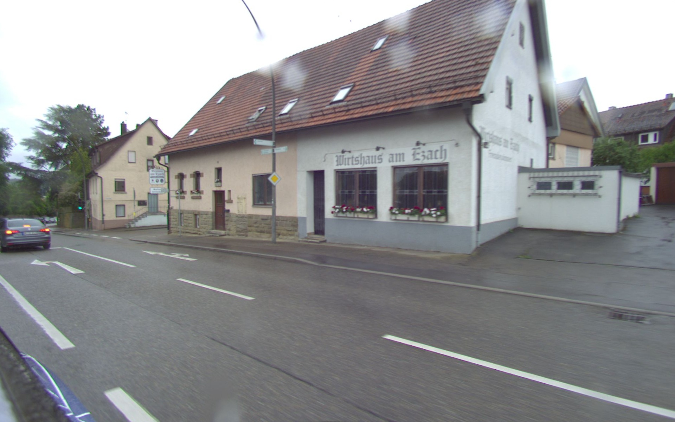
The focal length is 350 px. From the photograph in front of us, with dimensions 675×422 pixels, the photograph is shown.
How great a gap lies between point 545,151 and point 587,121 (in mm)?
5360

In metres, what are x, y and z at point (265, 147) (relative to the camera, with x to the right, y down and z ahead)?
(-3.15, -2.86, 16.47)

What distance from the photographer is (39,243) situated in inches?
613

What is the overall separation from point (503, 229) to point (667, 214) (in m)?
10.6

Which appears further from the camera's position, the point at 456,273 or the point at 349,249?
the point at 349,249

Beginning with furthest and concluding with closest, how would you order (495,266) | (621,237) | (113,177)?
(113,177) > (621,237) > (495,266)

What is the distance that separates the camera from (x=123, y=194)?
1372 inches

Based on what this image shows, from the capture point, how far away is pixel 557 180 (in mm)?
13009

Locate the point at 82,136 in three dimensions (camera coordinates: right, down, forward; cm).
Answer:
(-3597, -1019, 5057)

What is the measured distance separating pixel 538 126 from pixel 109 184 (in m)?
36.0

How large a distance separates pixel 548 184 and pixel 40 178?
6365 cm

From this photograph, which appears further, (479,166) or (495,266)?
(479,166)

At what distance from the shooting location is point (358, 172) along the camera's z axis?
1502cm

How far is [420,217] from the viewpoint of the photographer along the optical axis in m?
11.2

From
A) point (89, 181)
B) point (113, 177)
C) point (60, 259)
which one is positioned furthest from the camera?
point (89, 181)

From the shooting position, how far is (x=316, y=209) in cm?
1596

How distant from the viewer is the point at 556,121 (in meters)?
16.9

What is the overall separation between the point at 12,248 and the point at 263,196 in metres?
10.9

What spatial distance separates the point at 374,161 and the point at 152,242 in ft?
44.8

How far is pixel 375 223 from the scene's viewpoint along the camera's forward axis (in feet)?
40.9

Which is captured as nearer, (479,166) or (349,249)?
(479,166)

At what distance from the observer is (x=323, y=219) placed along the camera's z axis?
15.9 m

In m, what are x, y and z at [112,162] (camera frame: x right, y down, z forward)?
(-21.46, -4.47, 34.21)
